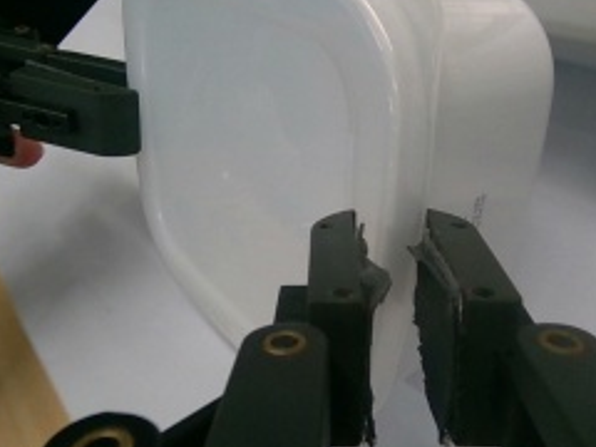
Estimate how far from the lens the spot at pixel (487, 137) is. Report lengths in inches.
4.7 inches
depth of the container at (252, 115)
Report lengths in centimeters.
14.7 centimeters
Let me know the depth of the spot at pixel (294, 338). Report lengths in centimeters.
7.1 centimeters
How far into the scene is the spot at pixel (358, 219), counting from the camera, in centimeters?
10.3 centimeters
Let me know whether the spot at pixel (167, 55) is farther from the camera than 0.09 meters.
Yes
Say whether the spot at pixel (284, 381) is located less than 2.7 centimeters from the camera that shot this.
No
